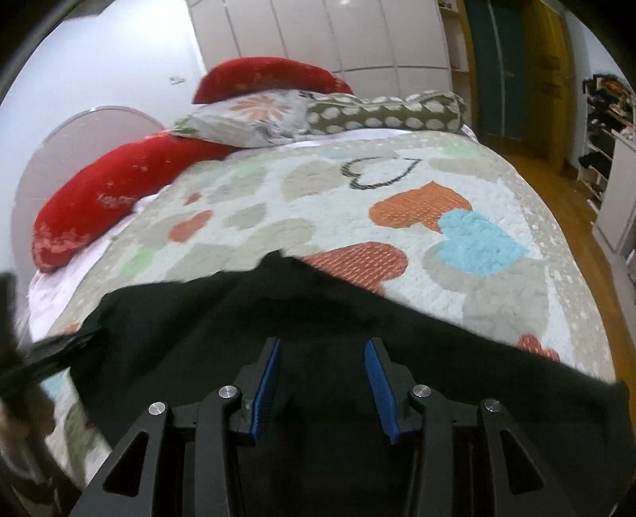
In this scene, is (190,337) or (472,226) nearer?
(190,337)

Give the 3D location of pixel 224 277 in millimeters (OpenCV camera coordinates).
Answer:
(-84, -4, 206)

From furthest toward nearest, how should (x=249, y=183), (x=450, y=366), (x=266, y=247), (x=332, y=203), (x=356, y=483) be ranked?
(x=249, y=183)
(x=332, y=203)
(x=266, y=247)
(x=450, y=366)
(x=356, y=483)

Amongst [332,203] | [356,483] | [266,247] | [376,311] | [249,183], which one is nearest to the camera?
[356,483]

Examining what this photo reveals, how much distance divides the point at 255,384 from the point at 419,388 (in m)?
0.059

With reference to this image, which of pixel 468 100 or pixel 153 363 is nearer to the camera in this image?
pixel 153 363

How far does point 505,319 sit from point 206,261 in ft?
1.019

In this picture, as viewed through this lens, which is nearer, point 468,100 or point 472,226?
point 472,226

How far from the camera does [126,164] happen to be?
0.526m

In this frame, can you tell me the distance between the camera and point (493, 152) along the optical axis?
0.362 m

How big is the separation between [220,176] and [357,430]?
1.834 ft

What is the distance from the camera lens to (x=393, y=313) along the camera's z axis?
16.1cm

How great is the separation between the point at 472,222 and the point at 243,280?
0.748 feet

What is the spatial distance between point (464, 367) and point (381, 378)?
74mm

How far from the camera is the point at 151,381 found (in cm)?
15.6

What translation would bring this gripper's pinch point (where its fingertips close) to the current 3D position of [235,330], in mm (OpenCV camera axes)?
(-63, -1, 42)

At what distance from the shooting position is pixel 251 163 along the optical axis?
0.497 meters

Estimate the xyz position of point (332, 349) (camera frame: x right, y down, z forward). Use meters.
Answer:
(0.008, 0.042, 0.149)

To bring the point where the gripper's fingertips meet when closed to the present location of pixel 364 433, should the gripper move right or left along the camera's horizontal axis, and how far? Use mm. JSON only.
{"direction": "right", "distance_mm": 23}

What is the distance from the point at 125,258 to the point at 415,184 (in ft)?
1.685

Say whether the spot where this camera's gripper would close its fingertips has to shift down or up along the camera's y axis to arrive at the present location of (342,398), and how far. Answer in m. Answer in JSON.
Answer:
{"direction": "down", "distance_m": 0.029}

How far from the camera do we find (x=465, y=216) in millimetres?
220

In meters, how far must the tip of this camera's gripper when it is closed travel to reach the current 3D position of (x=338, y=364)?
0.020

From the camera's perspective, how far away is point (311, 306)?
16.8 cm

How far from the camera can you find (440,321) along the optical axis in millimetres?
150

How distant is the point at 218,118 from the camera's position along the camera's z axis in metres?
0.554

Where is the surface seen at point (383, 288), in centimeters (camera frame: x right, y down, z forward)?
(5.0, 0.5, 18.9)
